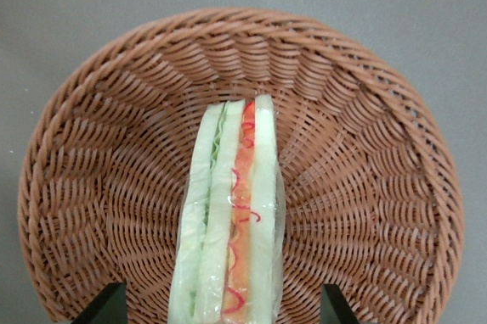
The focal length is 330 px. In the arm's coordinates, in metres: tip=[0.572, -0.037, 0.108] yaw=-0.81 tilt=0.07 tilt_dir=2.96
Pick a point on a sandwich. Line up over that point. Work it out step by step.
Sandwich: pixel (229, 239)
Going straight down, the gripper lands at: (226, 288)
Error right in the picture: about 0.002 m
Error up in the picture: about 0.025 m
Picture right, in the arm's axes = (cos(yaw), sin(yaw)) = (cos(-0.81), sin(-0.81)) = (0.689, -0.724)
Picture up, in the arm's axes = (-sin(yaw), cos(yaw)) = (0.724, 0.689)
Move = error right * picture right + error up * picture up = 0.002 * (0.689, -0.724) + 0.025 * (0.724, 0.689) = (0.019, 0.016) m
Goal = tip + move = (0.572, -0.037) + (0.019, 0.016) = (0.591, -0.021) m
Distance to move = sqrt(0.019^2 + 0.016^2) = 0.025 m
Lined up to begin with (within 0.02 m)? 0.025 >= 0.02, so no
